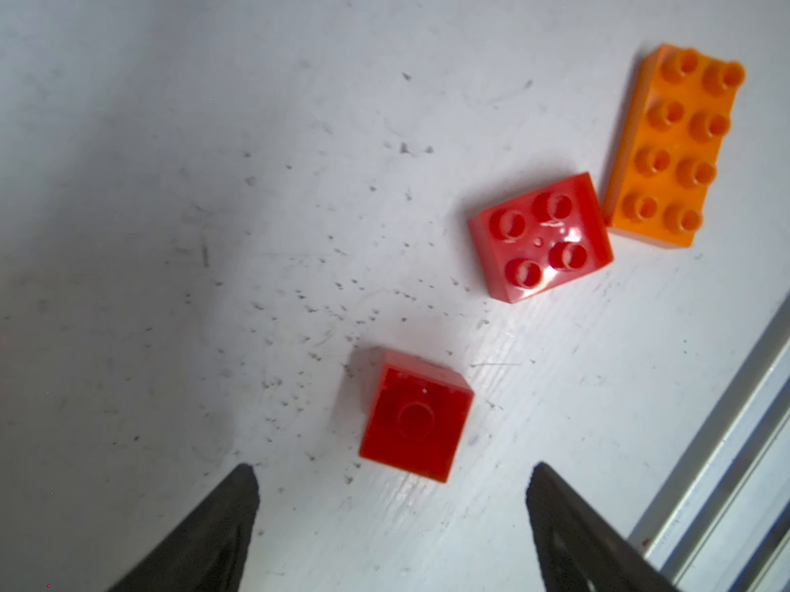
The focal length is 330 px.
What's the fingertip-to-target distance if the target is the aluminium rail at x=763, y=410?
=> ~15.9 cm
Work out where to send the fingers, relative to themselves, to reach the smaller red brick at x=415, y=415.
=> Right by 0.9 cm, up by 0.2 cm, forward by 2.0 cm
